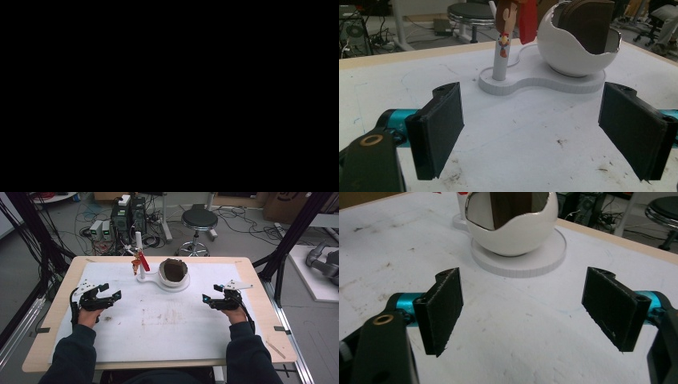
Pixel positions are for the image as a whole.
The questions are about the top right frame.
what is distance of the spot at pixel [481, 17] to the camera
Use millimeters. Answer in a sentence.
The spot at pixel [481, 17] is at a depth of 1036 mm.
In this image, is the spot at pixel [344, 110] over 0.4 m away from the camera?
No.
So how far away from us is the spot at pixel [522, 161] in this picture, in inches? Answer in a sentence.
Along the camera's viewing axis, the spot at pixel [522, 161] is 7.5 in out.
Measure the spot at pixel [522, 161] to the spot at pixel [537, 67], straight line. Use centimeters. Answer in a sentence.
The real-world distance between the spot at pixel [522, 161] and the spot at pixel [537, 67] is approximately 18.6 cm.
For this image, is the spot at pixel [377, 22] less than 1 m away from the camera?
No.
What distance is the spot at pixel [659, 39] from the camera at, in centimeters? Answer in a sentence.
Along the camera's viewing axis, the spot at pixel [659, 39] is 294.9 cm out.
